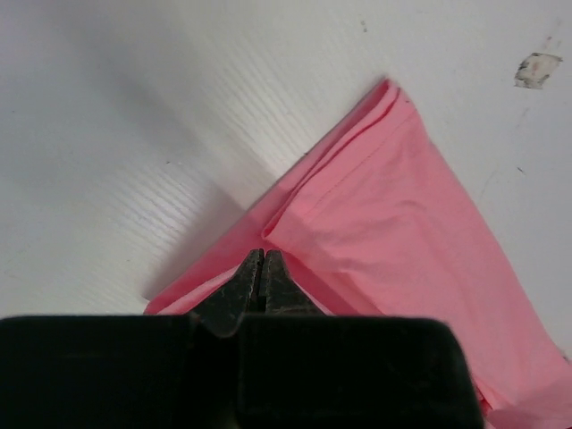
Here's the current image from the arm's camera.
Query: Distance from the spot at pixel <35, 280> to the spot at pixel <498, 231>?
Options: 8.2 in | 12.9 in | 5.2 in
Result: 12.9 in
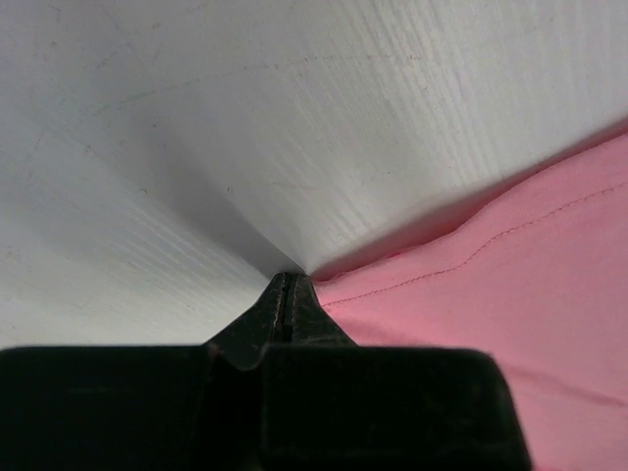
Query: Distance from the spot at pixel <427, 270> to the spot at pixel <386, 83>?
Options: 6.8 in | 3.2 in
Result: 3.2 in
